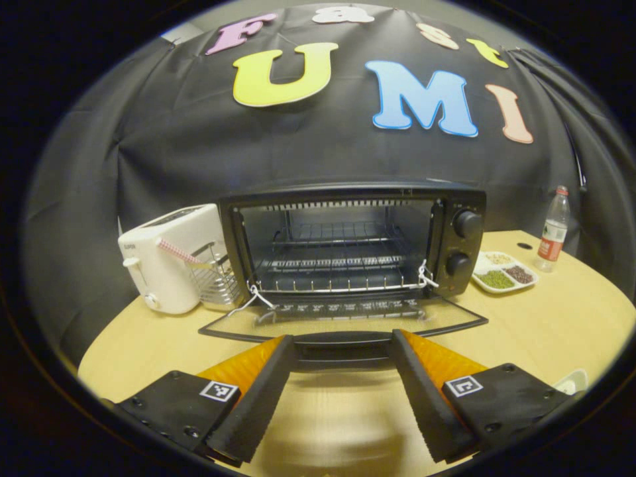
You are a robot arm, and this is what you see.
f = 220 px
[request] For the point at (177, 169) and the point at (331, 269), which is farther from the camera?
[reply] The point at (177, 169)
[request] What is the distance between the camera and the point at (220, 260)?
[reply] ~12 inches
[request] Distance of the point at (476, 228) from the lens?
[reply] ~9 inches
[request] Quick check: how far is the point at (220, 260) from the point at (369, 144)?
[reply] ~19 inches
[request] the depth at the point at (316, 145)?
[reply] ~21 inches
